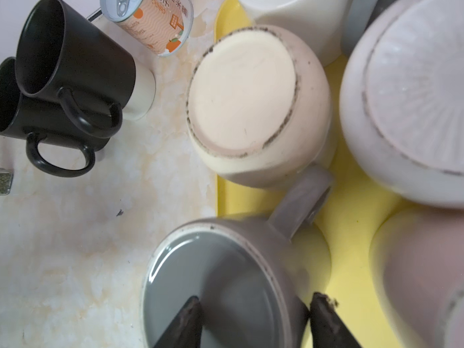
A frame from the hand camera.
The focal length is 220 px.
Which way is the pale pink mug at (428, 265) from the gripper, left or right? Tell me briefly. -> Right, judging by the image.
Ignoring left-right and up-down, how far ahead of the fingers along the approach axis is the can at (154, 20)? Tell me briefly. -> 8.6 inches ahead.
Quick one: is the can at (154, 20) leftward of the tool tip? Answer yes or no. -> yes
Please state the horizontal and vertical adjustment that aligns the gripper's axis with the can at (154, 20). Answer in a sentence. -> The gripper should go 4.0 inches left and 4.7 inches up.
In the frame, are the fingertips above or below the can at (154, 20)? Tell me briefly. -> The fingertips appear below the can at (154, 20) in the frame.
